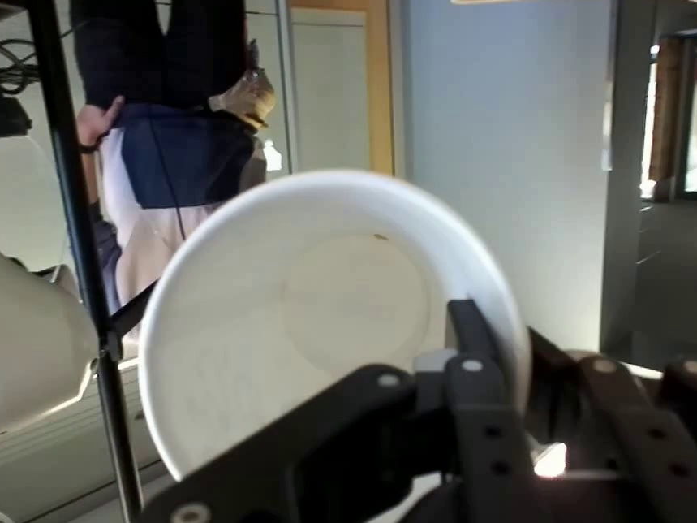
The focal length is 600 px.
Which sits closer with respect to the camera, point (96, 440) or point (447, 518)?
point (447, 518)

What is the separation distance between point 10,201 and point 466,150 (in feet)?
8.128

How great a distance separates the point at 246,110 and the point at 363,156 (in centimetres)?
277.2

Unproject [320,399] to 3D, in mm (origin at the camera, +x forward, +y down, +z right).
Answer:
(112, 26, -5)

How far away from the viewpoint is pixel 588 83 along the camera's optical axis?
9.615 feet

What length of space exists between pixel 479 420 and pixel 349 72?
3938 millimetres

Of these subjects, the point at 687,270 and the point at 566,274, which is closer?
the point at 566,274

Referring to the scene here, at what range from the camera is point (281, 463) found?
0.094 m

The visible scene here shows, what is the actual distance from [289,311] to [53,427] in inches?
128.30

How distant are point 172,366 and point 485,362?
0.090m

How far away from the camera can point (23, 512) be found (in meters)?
3.005

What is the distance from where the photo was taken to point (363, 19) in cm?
382.1

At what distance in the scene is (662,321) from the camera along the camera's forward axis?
3932 mm

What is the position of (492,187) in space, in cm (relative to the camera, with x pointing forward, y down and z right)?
(351.2, -44.1, 85.8)

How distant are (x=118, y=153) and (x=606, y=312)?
9.312 ft

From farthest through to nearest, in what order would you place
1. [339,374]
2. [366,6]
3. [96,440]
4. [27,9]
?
[366,6] → [96,440] → [27,9] → [339,374]

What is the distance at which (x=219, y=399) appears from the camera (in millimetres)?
179

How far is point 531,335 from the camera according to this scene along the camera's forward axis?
0.461ft

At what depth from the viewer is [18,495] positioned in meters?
2.976

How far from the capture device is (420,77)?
3.744m

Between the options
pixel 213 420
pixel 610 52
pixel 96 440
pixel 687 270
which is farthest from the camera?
pixel 687 270

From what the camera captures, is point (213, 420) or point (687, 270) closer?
point (213, 420)

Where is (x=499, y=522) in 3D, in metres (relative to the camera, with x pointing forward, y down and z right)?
(0.073, 0.033, 0.019)
